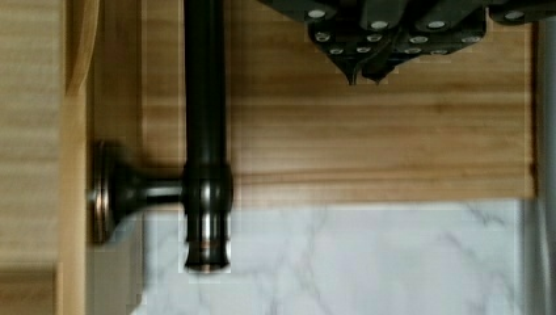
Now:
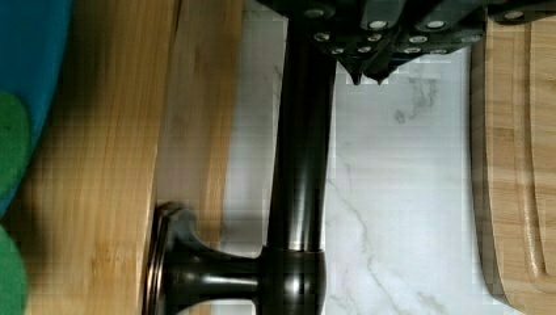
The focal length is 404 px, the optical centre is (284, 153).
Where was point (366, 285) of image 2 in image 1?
out of view
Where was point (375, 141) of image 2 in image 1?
out of view
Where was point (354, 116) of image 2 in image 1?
out of view
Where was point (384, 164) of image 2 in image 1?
out of view
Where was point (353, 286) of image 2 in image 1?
out of view
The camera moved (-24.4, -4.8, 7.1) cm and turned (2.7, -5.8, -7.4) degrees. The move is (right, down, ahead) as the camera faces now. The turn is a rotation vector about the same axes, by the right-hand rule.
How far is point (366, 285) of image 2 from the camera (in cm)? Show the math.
Match in image 1: out of view, so can't triangulate
Depth by eye ≈ 22.3 cm
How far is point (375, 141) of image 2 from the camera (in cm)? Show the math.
Match in image 1: out of view, so can't triangulate
Depth by eye ≈ 22.8 cm
